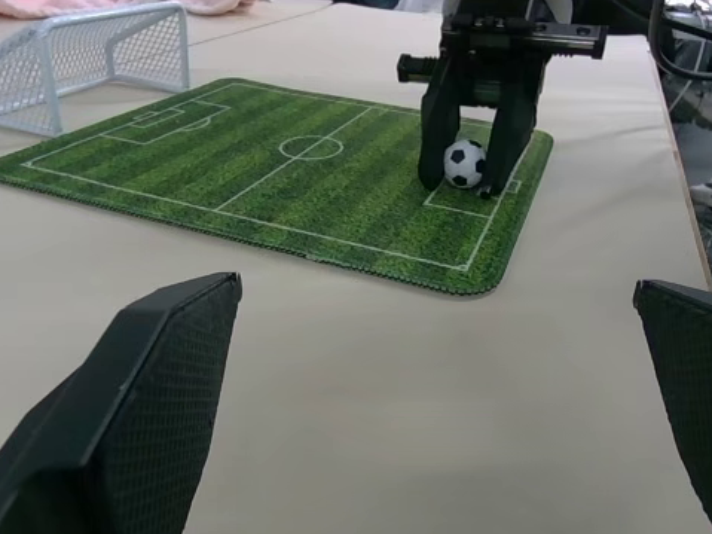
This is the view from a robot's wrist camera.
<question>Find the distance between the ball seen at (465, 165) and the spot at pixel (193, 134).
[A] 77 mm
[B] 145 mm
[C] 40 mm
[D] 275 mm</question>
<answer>B</answer>
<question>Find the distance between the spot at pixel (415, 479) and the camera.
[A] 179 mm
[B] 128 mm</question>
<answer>B</answer>
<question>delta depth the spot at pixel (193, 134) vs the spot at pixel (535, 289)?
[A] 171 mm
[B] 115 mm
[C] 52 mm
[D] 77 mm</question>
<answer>B</answer>
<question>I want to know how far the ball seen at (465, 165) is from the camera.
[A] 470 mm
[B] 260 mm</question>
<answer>B</answer>
